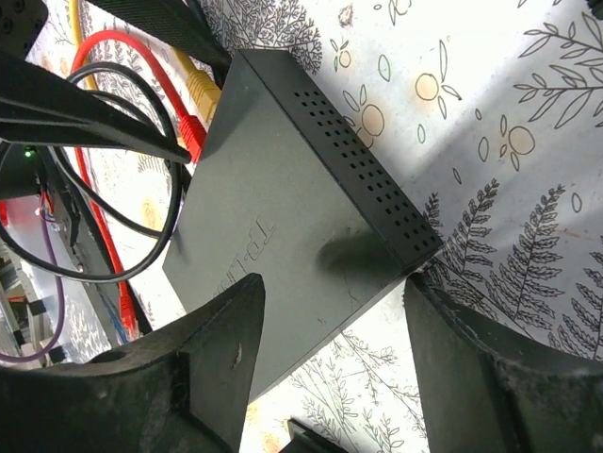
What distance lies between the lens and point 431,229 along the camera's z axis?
136 millimetres

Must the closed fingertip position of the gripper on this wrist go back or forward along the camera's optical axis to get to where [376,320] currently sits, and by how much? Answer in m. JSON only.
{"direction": "forward", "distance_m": 0.020}

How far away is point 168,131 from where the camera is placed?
228mm

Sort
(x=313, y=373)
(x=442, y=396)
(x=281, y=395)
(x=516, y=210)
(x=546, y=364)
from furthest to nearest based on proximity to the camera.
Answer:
(x=281, y=395) > (x=313, y=373) > (x=516, y=210) > (x=442, y=396) > (x=546, y=364)

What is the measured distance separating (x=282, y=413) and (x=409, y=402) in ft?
0.36

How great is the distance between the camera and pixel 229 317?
0.10m

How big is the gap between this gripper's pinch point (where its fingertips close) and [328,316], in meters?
0.01

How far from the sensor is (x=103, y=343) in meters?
0.55

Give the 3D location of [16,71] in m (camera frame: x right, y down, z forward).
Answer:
(-0.088, -0.048, 0.134)

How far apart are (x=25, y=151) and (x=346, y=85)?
47.3 centimetres

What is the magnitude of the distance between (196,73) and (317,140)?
3.43 inches

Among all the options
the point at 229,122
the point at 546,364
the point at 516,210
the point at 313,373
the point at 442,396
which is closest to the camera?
the point at 546,364

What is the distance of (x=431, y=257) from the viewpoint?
13.5 cm

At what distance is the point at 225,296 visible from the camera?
0.383 ft

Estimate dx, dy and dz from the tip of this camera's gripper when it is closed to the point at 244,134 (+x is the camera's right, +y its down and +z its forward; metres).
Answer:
(-0.034, -0.056, 0.012)

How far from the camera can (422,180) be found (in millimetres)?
135

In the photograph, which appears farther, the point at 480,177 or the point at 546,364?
the point at 480,177

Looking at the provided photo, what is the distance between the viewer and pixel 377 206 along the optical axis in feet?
0.44

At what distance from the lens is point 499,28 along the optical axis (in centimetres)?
10.5

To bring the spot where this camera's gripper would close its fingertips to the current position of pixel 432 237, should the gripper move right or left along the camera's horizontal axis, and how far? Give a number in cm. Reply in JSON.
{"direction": "right", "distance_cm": 3.2}

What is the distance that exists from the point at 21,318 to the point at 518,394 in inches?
105.98

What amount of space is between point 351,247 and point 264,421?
0.620ft

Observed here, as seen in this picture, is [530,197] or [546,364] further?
[530,197]

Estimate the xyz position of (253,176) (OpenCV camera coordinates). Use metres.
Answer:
(-0.018, -0.019, 0.163)

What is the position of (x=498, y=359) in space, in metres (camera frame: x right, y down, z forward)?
(0.034, 0.023, 0.067)

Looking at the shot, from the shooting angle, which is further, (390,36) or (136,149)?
(136,149)

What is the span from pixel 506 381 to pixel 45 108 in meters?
0.15
